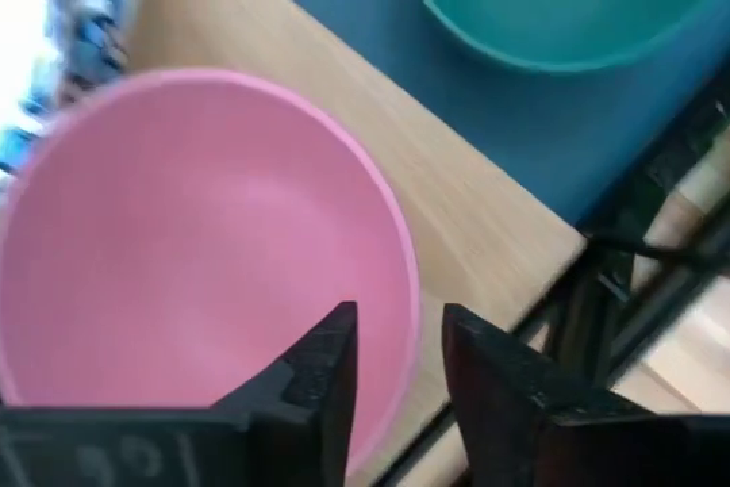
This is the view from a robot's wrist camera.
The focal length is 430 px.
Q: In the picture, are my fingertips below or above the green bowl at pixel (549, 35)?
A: below
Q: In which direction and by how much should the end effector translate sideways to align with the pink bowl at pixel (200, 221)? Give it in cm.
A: left: 7.4 centimetres
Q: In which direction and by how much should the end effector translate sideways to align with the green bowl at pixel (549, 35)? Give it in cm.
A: right: 9.4 centimetres
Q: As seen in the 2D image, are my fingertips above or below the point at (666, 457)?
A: above
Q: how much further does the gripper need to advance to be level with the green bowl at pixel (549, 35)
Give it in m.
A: approximately 0.167 metres
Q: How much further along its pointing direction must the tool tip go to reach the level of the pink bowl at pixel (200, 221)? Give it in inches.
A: approximately 2.7 inches
